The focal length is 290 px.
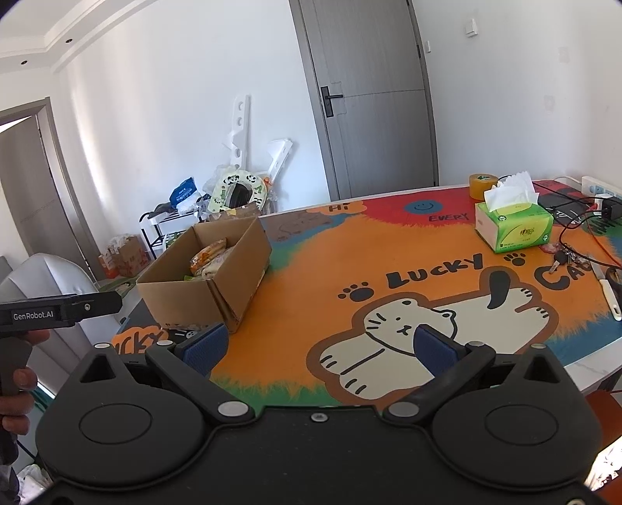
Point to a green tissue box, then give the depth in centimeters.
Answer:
(513, 227), 40.4 centimeters

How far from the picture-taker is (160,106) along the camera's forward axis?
1812 mm

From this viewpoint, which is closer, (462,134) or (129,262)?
(462,134)

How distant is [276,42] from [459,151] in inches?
56.59

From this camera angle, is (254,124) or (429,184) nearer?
(254,124)

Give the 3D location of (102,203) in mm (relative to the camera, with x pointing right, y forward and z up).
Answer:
(-2119, 2228, 517)

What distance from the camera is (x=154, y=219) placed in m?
2.090

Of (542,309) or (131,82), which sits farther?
(131,82)

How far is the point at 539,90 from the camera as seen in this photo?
0.654m

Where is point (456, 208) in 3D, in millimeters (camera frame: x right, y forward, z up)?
(317, 616, 111)

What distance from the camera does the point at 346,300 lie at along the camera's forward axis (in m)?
0.420

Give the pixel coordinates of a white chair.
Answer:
(51, 280)

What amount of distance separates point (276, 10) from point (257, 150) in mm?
1101

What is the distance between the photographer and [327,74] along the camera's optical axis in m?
1.739

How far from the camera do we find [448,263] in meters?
0.443

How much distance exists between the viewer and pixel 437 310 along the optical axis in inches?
14.14

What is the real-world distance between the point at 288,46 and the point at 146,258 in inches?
87.04

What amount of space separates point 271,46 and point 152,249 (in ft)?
6.351

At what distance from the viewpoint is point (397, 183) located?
2.130 m
